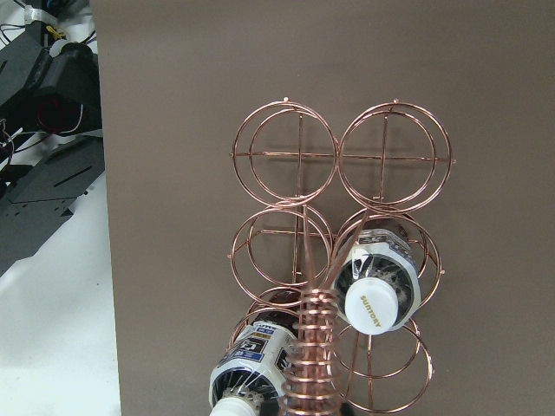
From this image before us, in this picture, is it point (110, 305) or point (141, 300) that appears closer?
point (141, 300)

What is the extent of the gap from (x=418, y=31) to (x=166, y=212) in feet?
1.107

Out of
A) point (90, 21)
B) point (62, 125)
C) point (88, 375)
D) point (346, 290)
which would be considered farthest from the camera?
point (88, 375)

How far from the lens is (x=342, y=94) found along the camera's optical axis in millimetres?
432

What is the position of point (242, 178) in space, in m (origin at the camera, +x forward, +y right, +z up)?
(0.456, -0.040, 0.036)

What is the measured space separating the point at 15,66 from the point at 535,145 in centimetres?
57.6

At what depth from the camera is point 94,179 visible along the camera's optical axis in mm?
552

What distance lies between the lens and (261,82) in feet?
1.458

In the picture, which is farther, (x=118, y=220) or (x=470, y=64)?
(x=118, y=220)

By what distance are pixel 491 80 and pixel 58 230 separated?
597 millimetres

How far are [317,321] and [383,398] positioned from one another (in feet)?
0.856

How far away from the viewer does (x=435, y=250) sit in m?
0.427

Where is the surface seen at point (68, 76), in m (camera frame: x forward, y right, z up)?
(0.461, -0.239, 0.153)

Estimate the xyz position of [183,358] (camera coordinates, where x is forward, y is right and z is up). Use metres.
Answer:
(0.484, -0.113, -0.178)

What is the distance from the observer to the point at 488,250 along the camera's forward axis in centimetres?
42.2

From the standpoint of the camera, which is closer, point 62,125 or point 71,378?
point 62,125

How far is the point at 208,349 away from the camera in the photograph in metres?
0.479

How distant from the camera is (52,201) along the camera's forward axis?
51.1cm

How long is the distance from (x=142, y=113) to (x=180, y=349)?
283 millimetres

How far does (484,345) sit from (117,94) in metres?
0.495

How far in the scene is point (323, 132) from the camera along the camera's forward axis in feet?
1.438

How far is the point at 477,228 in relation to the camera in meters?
0.422

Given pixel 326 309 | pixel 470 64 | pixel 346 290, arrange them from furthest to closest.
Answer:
1. pixel 470 64
2. pixel 346 290
3. pixel 326 309
